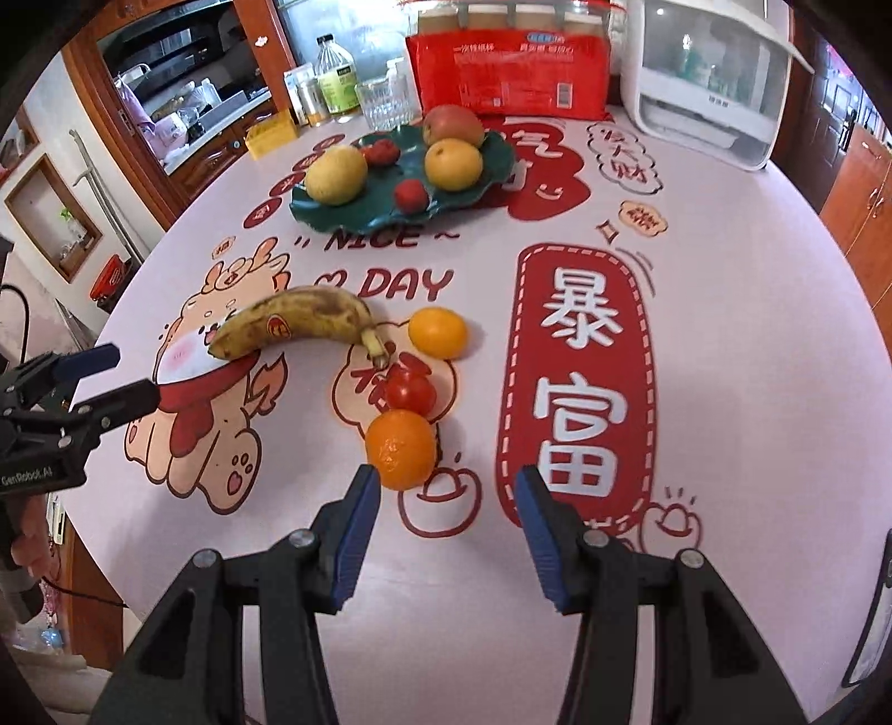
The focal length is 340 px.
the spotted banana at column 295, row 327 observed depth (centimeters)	21.5
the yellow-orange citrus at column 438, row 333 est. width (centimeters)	3.8
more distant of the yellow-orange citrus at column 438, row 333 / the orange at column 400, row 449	yellow-orange citrus
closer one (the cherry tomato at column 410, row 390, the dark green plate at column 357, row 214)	cherry tomato
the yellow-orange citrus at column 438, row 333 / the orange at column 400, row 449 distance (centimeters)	7.1
